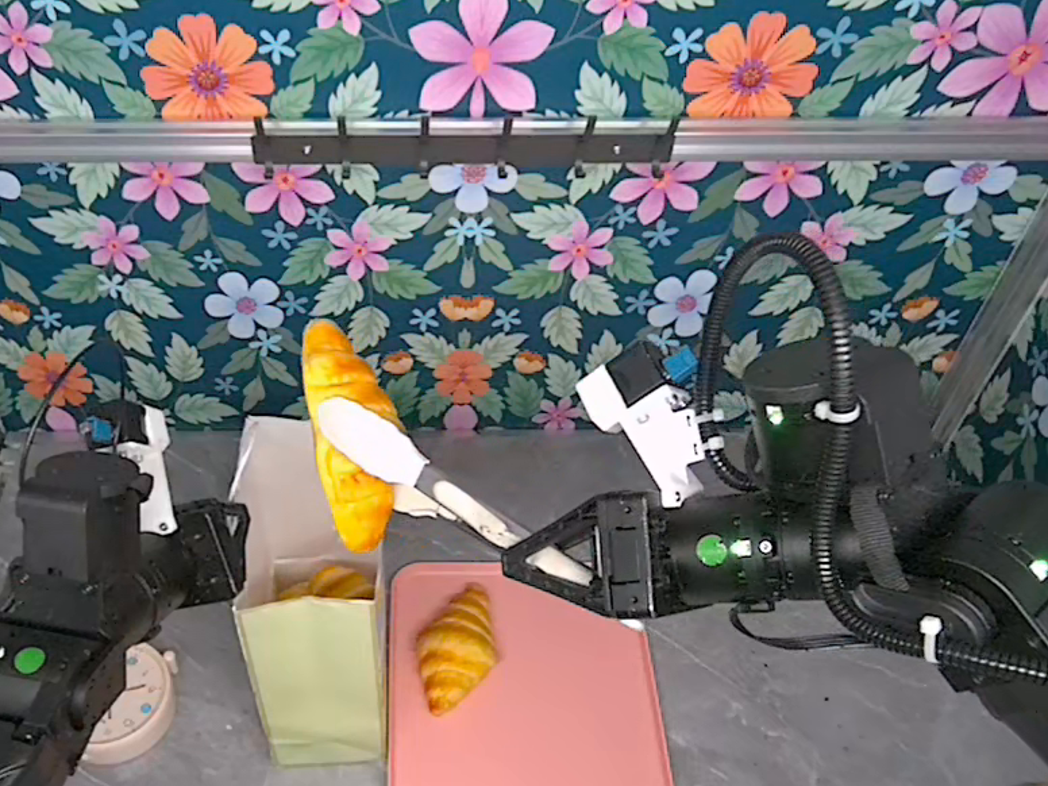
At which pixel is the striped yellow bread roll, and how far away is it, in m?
(332, 581), 0.949 m
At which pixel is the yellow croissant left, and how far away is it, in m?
(457, 644), 0.985 m
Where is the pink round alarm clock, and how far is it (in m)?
(133, 728), 0.951 m
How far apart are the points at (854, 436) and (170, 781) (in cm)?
73.6
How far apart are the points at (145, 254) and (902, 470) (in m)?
0.856
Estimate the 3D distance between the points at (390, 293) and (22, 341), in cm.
43.6
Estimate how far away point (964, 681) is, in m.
0.429
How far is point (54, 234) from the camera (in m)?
1.051
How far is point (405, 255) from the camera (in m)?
1.069
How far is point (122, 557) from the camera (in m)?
0.573
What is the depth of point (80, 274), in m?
1.087
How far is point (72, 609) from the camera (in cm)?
54.9
